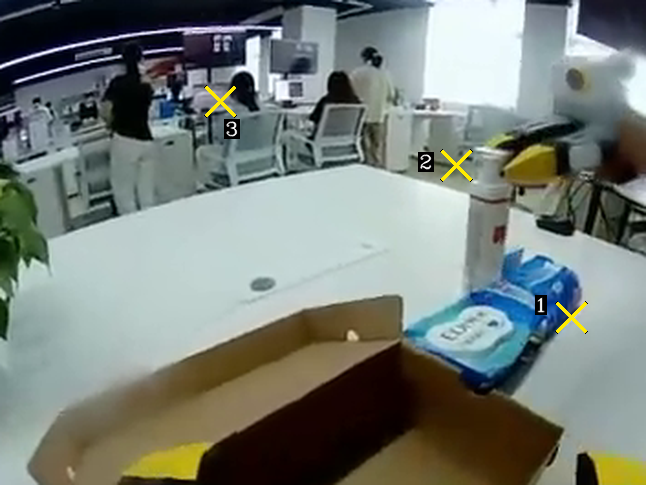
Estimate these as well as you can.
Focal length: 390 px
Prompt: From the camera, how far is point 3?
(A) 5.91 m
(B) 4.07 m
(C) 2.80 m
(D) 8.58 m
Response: (C) 2.80 m

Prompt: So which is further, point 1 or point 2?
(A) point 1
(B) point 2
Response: (B) point 2

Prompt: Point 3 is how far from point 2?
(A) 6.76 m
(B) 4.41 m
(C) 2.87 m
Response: (C) 2.87 m

